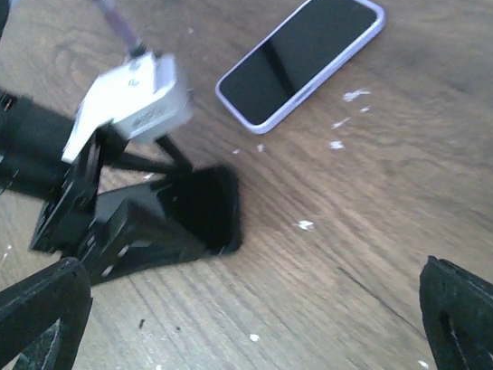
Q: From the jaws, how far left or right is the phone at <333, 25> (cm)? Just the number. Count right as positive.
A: +6.8
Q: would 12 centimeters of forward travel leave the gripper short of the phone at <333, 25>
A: yes
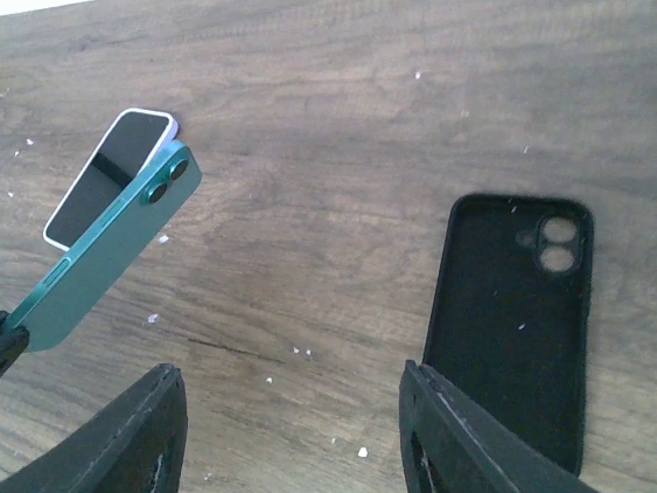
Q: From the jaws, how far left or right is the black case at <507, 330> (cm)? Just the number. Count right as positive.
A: +11.6
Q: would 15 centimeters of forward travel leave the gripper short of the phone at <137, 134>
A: yes
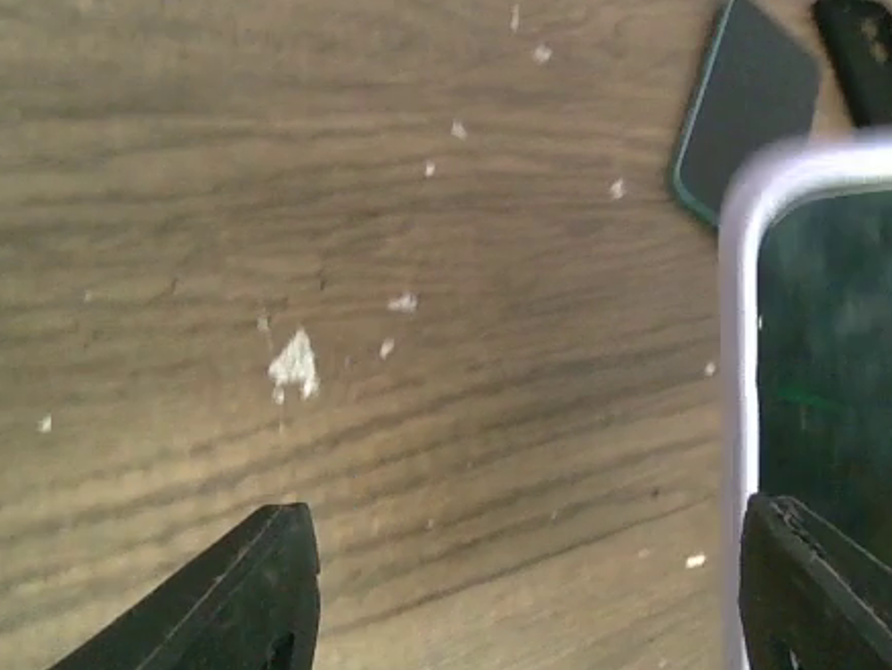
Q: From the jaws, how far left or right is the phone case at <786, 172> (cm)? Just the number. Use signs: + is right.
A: +3.9
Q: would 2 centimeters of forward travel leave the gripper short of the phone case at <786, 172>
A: yes
